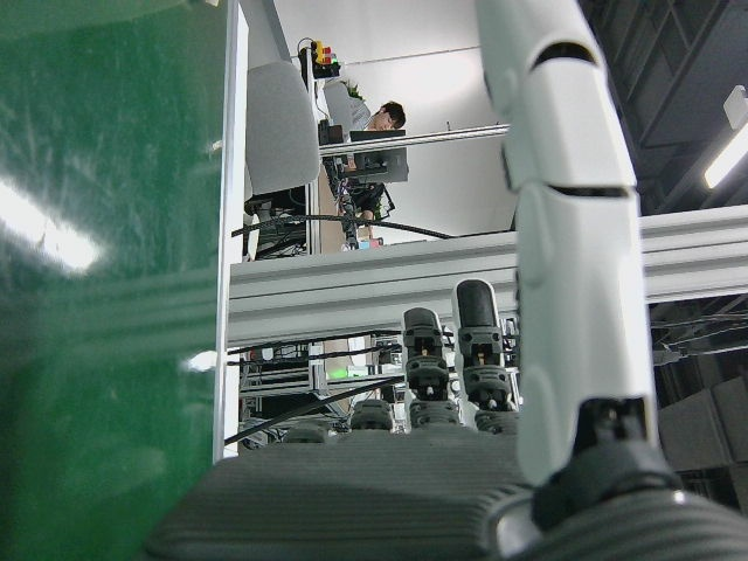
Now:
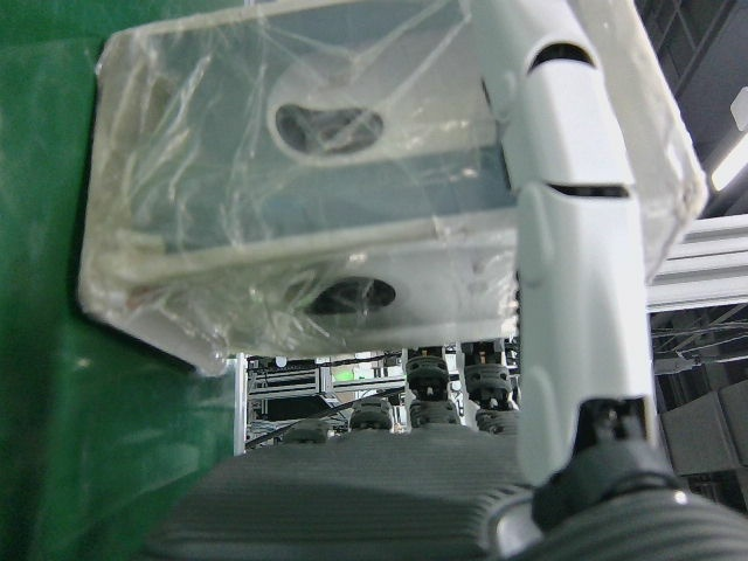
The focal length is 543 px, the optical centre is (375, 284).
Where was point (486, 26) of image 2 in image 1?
moved
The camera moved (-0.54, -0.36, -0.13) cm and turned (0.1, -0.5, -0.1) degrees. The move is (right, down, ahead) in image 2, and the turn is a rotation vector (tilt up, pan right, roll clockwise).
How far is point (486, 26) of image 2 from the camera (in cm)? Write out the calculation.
Same point in image 1: it moved, so can't triangulate
Estimated depth ≈ 8.7 cm
